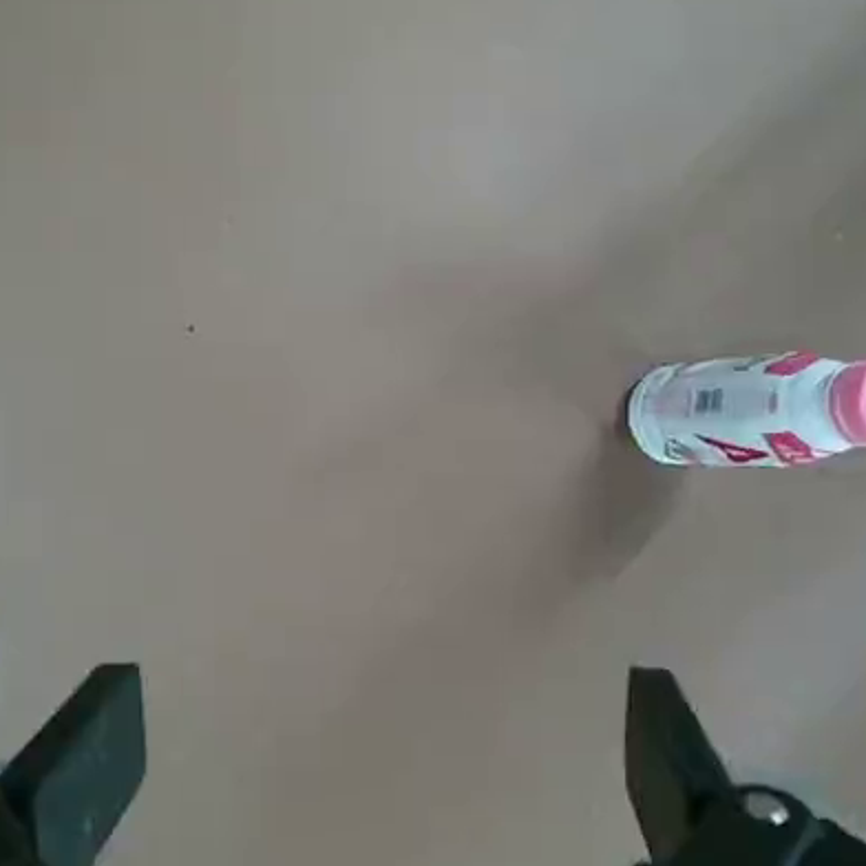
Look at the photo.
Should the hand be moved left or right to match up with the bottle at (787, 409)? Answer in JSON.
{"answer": "right"}
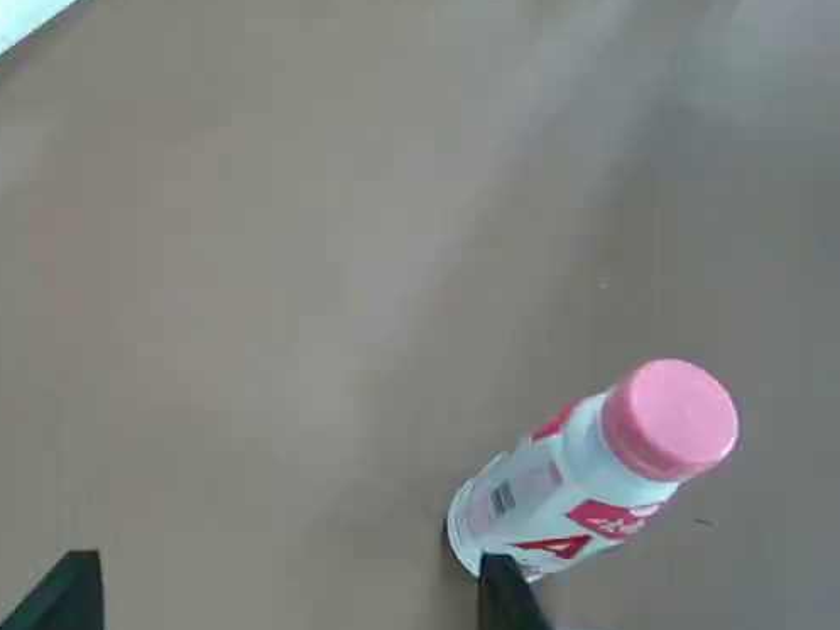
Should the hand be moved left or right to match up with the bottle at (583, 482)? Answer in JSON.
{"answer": "right"}
